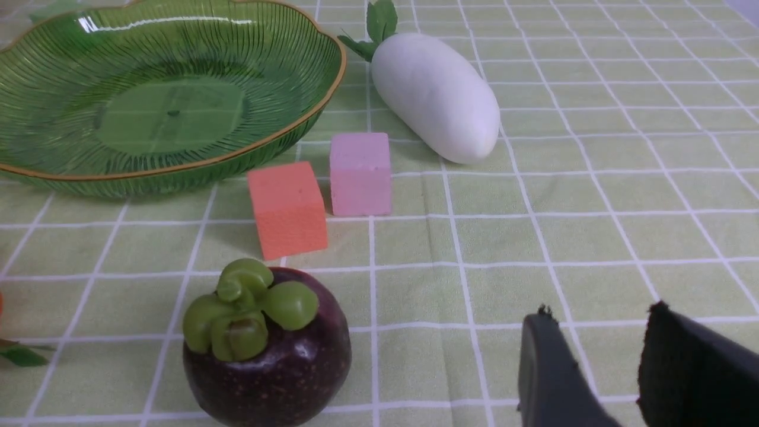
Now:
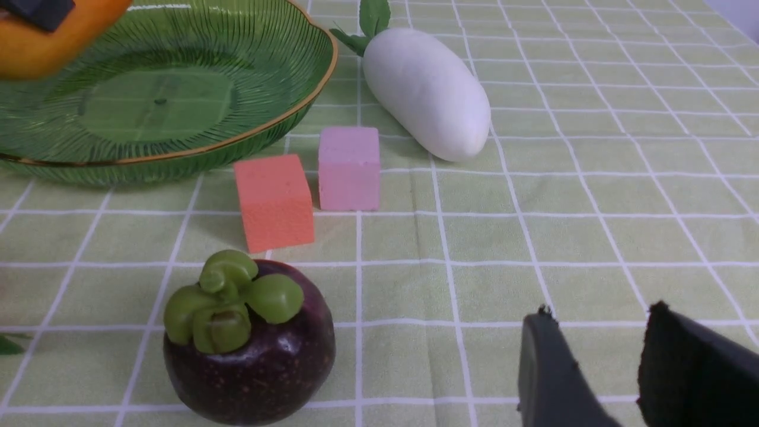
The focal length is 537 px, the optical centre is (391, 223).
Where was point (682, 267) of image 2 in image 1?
[698, 264]
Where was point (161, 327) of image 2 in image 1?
[180, 336]
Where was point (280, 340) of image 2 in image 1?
[296, 347]
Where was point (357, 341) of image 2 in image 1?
[372, 345]
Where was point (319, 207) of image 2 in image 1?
[332, 213]
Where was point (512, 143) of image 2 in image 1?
[522, 144]
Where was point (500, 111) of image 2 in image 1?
[510, 111]
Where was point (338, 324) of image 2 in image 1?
[353, 328]
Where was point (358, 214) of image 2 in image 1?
[370, 219]
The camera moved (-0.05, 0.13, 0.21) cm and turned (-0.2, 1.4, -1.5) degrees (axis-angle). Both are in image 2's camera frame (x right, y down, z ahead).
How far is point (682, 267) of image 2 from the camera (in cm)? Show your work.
In image 1: (698, 264)
Lens distortion: small
With the camera's turn undone = (698, 264) rotated by (0.2, -1.4, 1.5) degrees = (680, 269)
Disparity in x = 680 - 682 = -2 px, too small to triangulate
Depth by eye: about 29.3 cm
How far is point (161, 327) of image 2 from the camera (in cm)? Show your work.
In image 1: (180, 336)
Lens distortion: small
With the camera's turn undone = (180, 336) rotated by (0.2, -1.4, 1.5) degrees = (162, 329)
Disparity in y = 329 - 327 = 2 px, too small to triangulate
Depth by eye: about 25.0 cm
